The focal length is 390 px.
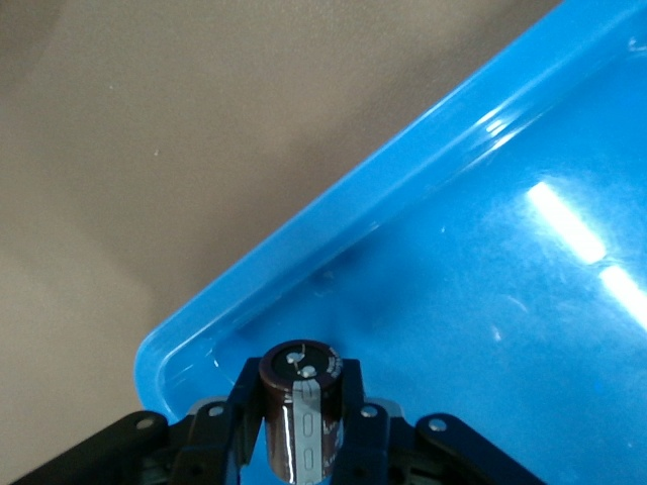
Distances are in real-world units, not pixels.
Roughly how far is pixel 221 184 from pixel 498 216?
0.112 meters

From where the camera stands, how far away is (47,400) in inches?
9.10

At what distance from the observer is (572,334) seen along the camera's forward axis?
15.2 centimetres

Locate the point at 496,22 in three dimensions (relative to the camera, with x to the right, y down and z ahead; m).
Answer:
(0.056, -0.074, 0.129)

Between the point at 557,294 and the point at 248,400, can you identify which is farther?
the point at 557,294

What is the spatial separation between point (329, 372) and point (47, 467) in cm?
8.0

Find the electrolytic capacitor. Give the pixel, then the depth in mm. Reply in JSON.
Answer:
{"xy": [300, 405], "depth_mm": 127}

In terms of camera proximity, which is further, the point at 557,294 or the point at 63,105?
the point at 63,105

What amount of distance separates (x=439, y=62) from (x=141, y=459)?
0.502 feet

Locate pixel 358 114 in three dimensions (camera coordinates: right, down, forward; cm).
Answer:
(1.2, -5.0, 14.7)

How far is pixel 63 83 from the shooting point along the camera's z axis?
168mm

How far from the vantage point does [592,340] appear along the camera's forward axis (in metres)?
0.151

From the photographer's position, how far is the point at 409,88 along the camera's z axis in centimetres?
14.0

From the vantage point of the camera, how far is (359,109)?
146mm

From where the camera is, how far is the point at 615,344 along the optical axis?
0.150 metres

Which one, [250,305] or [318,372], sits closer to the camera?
[318,372]

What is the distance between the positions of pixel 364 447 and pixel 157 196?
0.449 ft

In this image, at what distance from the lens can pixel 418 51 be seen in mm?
136
